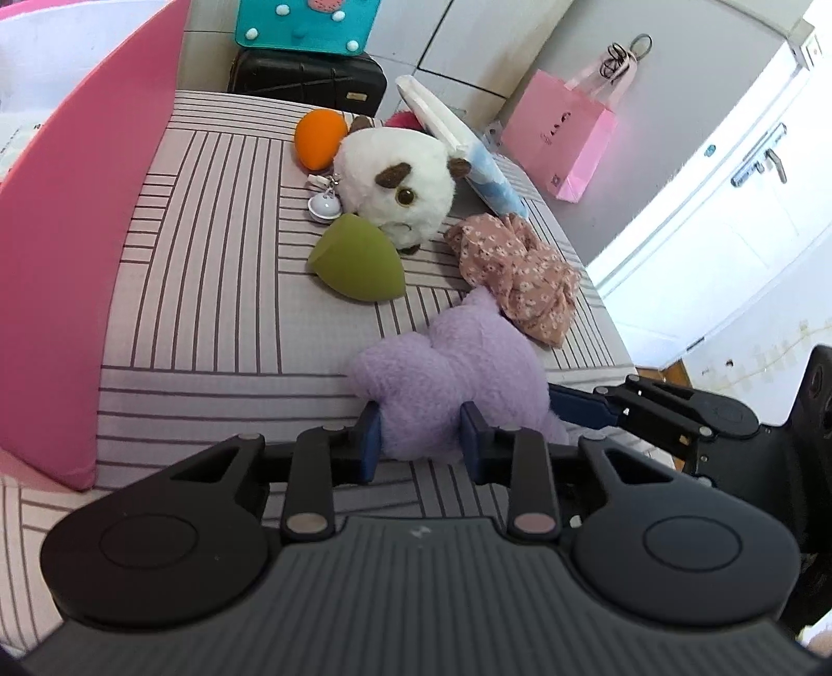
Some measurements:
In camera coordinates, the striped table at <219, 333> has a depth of 165 millimetres.
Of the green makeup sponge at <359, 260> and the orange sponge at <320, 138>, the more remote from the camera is the orange sponge.
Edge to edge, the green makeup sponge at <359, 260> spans 54 millimetres.
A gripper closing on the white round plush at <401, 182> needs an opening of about 63 millimetres.
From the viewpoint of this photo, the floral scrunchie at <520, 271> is 222 millimetres away.
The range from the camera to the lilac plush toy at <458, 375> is 163 millimetres.
